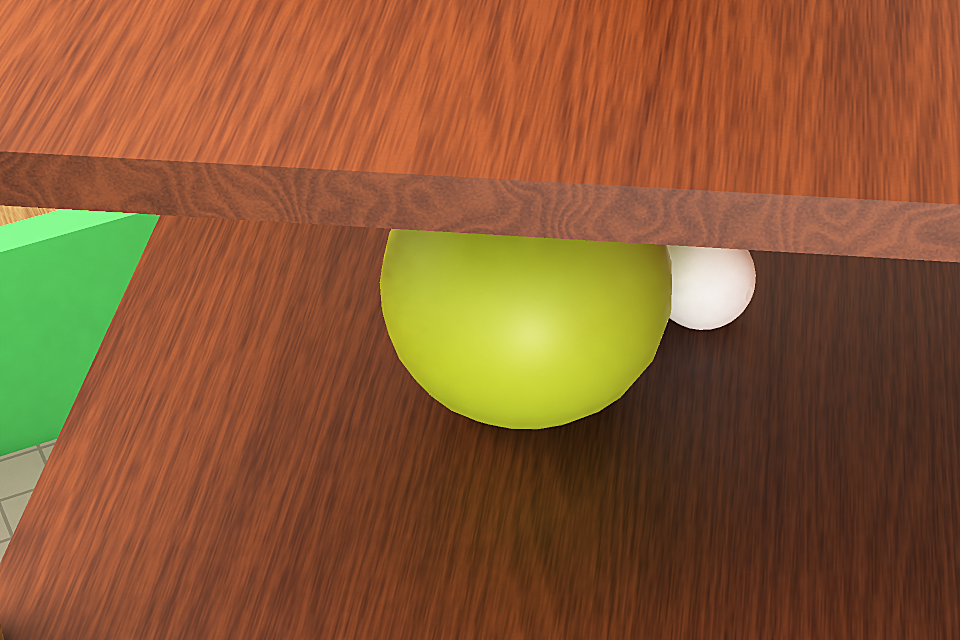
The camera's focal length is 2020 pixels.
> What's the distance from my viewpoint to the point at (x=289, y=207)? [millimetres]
384 mm.
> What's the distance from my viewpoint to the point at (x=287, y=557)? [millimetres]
501 mm.
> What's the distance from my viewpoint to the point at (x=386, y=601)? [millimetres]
488 mm.
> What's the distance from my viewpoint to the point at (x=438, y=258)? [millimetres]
497 mm.
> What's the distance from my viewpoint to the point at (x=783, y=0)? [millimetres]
420 mm.
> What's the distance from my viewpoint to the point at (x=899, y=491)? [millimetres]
512 mm.
